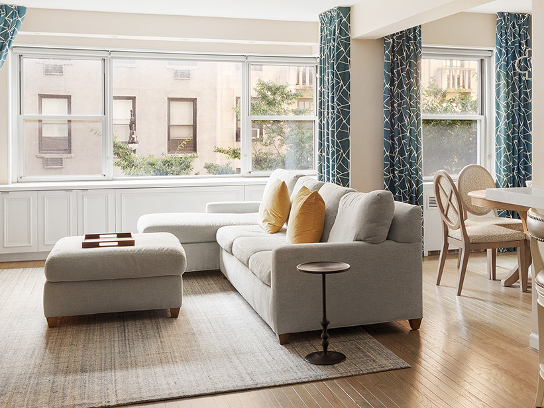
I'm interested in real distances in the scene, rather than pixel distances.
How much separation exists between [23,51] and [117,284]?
3486mm

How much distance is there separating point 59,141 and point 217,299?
116 inches

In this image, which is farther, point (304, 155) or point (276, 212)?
point (304, 155)

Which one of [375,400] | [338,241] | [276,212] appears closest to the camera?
[375,400]

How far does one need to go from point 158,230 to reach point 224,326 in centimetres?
167

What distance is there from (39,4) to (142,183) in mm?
1965

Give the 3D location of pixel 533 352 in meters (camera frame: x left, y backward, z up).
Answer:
(-1.49, -3.92, -0.83)

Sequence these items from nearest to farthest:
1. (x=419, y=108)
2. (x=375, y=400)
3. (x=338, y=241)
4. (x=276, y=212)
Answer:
(x=375, y=400), (x=338, y=241), (x=276, y=212), (x=419, y=108)

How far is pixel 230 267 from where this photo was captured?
18.0ft

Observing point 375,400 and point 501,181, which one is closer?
point 375,400

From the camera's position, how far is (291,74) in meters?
7.74

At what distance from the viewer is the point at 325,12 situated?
6.76 metres

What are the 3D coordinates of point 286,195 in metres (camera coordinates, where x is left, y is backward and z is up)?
(-0.13, -5.54, 0.08)

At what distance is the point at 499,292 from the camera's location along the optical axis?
210 inches

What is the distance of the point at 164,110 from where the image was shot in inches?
297

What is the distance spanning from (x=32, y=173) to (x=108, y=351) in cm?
366

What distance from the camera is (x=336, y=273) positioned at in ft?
13.6

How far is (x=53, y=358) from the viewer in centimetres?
406

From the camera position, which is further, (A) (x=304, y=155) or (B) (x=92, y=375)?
(A) (x=304, y=155)

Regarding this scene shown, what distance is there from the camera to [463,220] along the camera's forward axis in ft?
17.4

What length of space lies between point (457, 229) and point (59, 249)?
294 centimetres

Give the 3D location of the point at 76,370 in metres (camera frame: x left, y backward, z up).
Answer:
(1.01, -3.85, -0.86)

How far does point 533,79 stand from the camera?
11.9 ft
